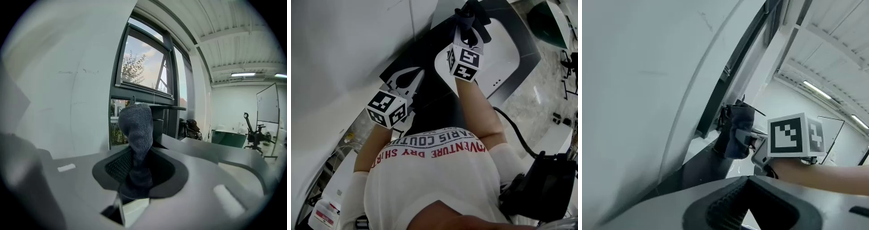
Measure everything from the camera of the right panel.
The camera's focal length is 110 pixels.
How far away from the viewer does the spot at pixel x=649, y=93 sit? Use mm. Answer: 134 mm
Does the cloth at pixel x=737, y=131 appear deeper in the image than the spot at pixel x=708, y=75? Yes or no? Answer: yes
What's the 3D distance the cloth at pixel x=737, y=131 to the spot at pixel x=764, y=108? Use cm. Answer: 449.6 cm
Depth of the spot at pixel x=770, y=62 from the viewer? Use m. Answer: 1.744 m
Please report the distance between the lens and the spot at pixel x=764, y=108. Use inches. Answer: 177.5 in
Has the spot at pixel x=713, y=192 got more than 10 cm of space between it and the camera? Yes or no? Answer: no
